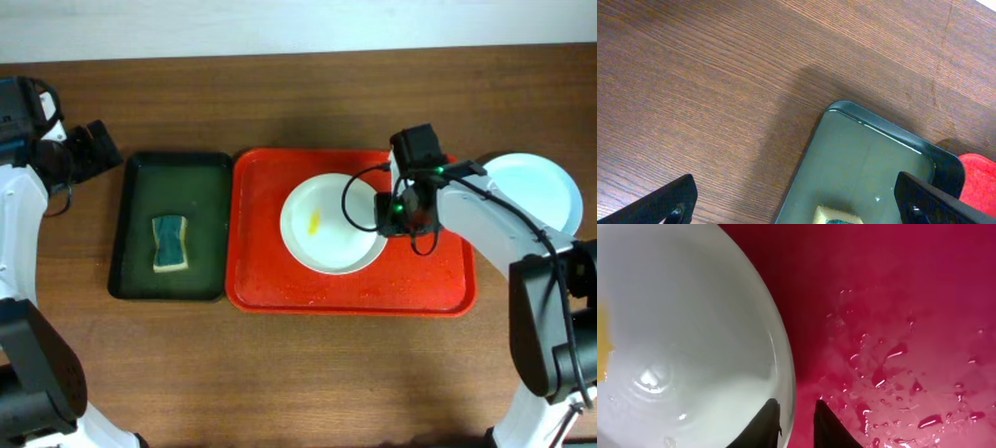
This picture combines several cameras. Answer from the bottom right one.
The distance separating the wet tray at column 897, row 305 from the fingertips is 7 centimetres.
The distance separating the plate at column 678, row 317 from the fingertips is 8 centimetres.
